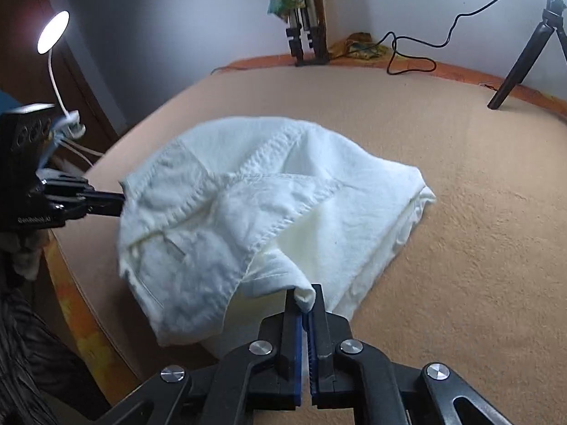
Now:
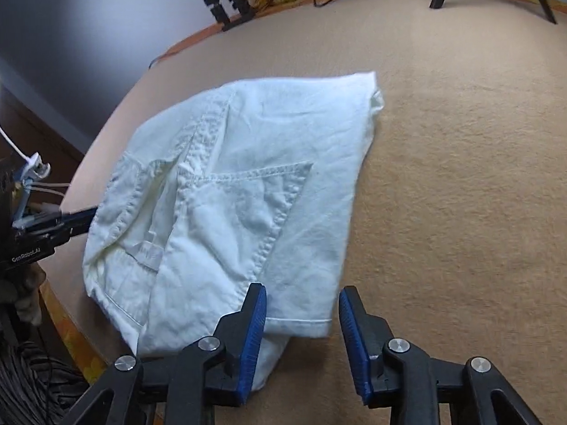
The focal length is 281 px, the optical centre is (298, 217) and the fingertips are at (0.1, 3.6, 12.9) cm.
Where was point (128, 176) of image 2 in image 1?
[186, 172]
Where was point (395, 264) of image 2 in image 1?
[420, 322]
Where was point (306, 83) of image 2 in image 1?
[364, 155]
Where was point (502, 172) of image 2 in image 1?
[515, 269]
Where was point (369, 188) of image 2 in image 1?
[410, 257]
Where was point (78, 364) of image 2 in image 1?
[73, 332]
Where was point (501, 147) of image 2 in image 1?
[518, 249]
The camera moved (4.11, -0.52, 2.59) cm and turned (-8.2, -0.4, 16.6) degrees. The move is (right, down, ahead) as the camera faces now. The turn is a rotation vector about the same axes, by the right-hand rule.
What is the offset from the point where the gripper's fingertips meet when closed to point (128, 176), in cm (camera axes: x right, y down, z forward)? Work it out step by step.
Match in image 1: (186, 172)
Lens distortion: too large to triangulate
Estimated depth ≈ 21.9 cm
Right of the camera ≈ -15.5 cm
Down from the camera ≈ -3.8 cm
Offset = (right, down, depth) - fingertips = (-15.5, -3.8, 21.9) - (0.1, 3.6, 12.9) = (-15.6, -7.4, 9.0) cm
Between the fingers? no
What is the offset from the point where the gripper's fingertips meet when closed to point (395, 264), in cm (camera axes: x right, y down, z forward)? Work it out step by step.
Match in image 1: (420, 322)
Lens distortion: too large to triangulate
Estimated depth ≈ 14.0 cm
Right of the camera ≈ 5.1 cm
Down from the camera ≈ 2.4 cm
Offset = (right, down, depth) - fingertips = (5.1, 2.4, 14.0) - (0.1, 3.6, 12.9) = (5.0, -1.2, 1.1) cm
Between the fingers? maybe
